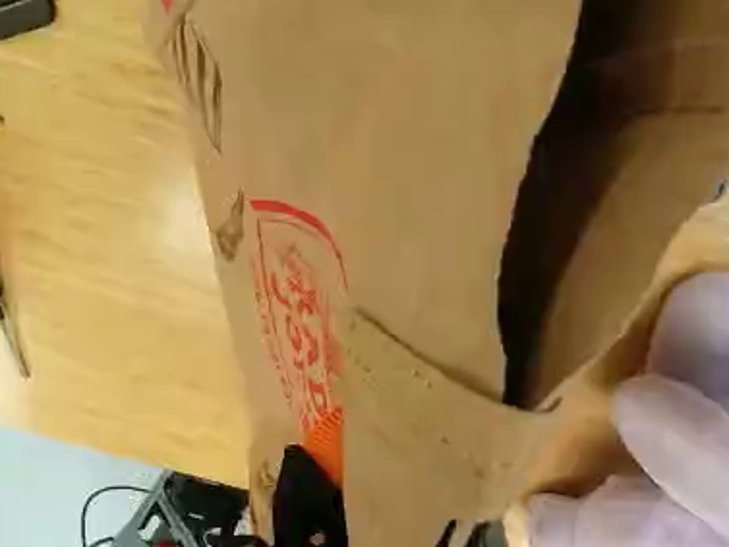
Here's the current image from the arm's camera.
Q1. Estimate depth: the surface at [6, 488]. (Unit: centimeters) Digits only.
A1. 129.8

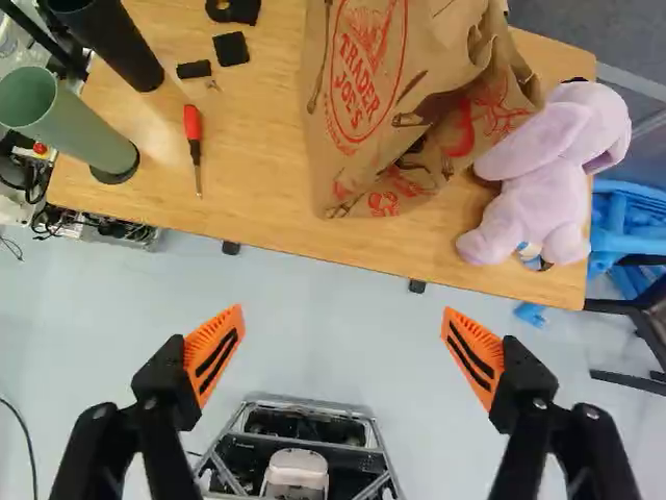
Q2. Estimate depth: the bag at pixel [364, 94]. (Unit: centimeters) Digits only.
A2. 32.8

